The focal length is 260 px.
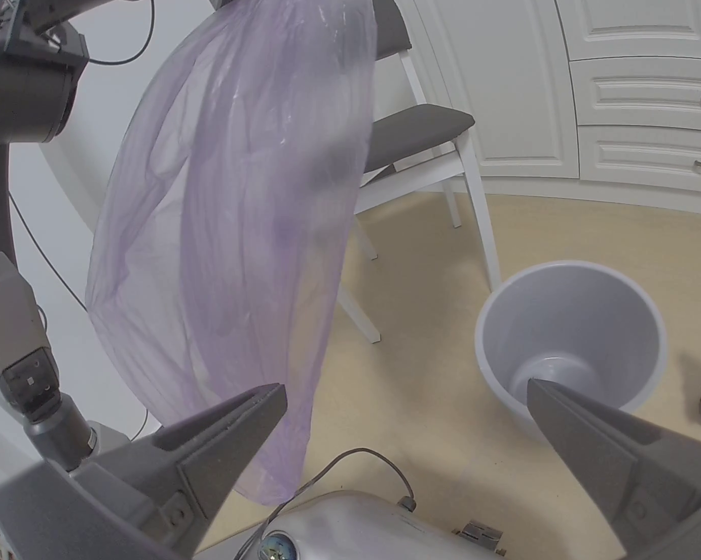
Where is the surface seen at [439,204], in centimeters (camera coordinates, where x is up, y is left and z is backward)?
(31.4, -36.4, -101.8)

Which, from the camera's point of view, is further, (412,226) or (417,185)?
(412,226)

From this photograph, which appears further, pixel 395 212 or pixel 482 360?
pixel 395 212

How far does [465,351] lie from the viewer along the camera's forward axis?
20.95 inches

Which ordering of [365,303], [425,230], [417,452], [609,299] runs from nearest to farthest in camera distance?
1. [609,299]
2. [417,452]
3. [365,303]
4. [425,230]

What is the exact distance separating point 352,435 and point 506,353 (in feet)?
1.206

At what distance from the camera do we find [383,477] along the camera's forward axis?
438mm

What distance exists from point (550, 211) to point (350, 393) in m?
0.805

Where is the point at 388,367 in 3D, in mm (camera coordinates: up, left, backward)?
(-209, -86, -612)

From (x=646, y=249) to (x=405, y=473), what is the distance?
0.767 metres

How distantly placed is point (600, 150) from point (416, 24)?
2.241 feet

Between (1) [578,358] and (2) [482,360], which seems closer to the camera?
(2) [482,360]

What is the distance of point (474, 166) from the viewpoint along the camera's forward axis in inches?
14.81

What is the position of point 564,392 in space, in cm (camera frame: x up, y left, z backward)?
(-3.9, -6.8, -6.6)

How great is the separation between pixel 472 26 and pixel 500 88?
203 millimetres

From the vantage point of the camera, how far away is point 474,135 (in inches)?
29.66

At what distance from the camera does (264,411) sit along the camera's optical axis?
8.5cm

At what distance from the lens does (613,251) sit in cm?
45.6

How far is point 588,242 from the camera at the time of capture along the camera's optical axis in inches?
20.47

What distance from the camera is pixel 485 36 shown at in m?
0.476

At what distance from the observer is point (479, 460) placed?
0.372m

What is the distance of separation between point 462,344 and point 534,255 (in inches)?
12.90

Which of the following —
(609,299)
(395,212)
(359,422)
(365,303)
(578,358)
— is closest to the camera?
(609,299)
